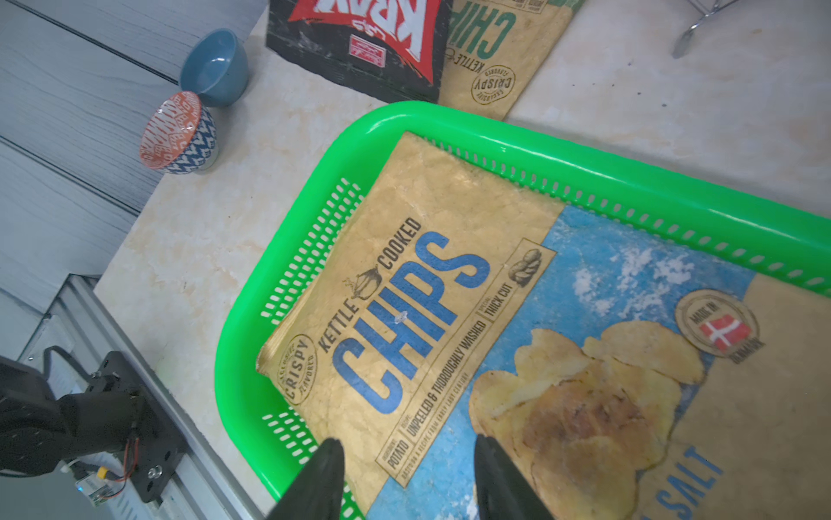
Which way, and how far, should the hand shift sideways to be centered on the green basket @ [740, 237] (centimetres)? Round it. 16cm to the right.
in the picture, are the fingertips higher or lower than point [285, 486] The fingertips are higher in the picture.
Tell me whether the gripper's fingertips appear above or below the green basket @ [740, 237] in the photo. The gripper's fingertips appear below the green basket @ [740, 237] in the photo.
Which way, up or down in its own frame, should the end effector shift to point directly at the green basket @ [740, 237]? Move the gripper up.
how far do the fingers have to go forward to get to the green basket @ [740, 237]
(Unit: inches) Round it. Close to 3in.
